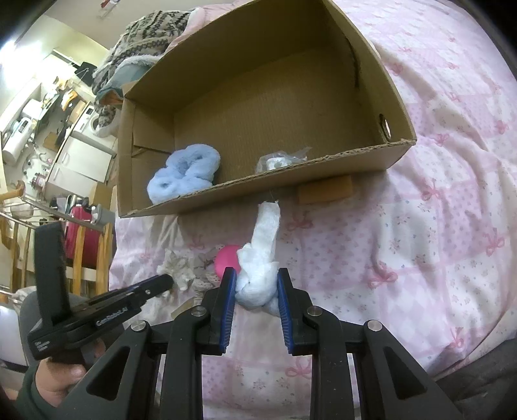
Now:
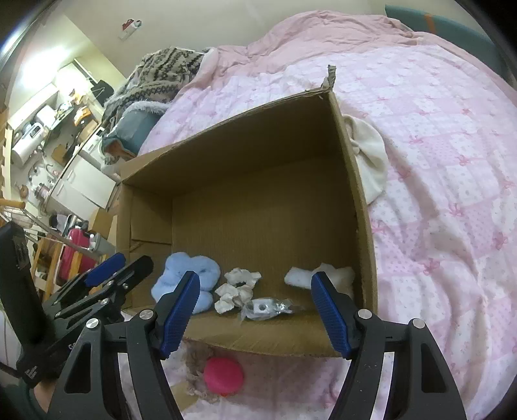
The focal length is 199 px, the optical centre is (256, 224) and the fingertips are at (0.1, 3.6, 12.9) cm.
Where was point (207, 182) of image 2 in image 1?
[208, 85]
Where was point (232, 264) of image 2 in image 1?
[238, 148]
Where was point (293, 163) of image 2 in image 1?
[291, 56]
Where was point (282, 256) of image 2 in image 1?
[289, 128]
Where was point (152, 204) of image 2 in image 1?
[154, 117]
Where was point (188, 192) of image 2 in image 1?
[189, 102]
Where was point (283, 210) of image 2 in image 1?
[286, 92]
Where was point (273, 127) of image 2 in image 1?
[268, 16]
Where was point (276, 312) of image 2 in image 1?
[292, 165]
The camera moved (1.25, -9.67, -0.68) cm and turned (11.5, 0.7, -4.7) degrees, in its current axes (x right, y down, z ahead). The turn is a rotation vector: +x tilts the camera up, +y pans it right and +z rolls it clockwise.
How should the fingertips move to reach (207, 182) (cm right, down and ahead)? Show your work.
In image 1: (208, 85)
Lens distortion: too large to triangulate
Depth by eye ≈ 27.6 cm
Right of the camera ≈ -7.0 cm
Down from the camera ≈ -6.0 cm
From the fingertips = (right, down, depth) - fingertips = (-7.0, -6.0, 27.6) - (0.1, 3.6, 12.9) = (-7.1, -9.6, 14.7) cm
Would closing now pinch that exact spot? no
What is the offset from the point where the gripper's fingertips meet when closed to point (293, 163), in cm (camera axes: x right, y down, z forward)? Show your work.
In image 1: (291, 56)
Lens distortion: too large to triangulate
Depth by eye ≈ 23.3 cm
Right of the camera ≈ 4.5 cm
Down from the camera ≈ -7.4 cm
From the fingertips = (right, down, depth) - fingertips = (4.5, -7.4, 23.3) - (0.1, 3.6, 12.9) = (4.4, -11.0, 10.4) cm
Would closing now pinch that exact spot? no
